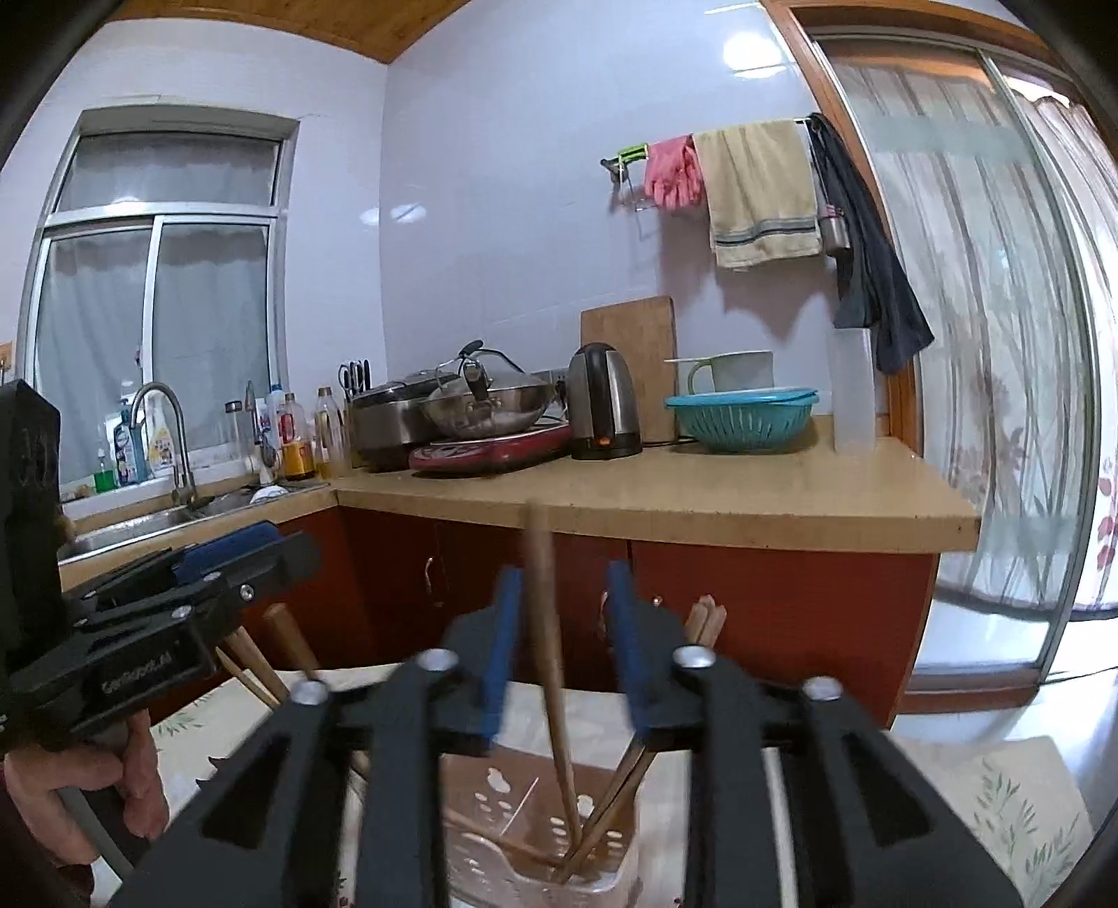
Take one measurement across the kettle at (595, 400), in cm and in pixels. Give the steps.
Physical size ≈ 13.4 cm
Endpoints: (568, 403), (635, 397)
Size in pixels = √((635 - 568)² + (403 - 397)²) = 67 px
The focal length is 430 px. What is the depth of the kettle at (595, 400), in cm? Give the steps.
Depth = focal length × physical size / size in pixels = 430 × 13.4 / 67 = 86.0 cm
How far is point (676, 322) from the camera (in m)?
0.957
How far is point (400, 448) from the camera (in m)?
1.016
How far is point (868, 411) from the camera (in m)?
0.571
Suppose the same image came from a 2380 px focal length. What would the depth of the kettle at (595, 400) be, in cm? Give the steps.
Depth = focal length × physical size / size in pixels = 2380 × 13.4 / 67 = 476.0 cm
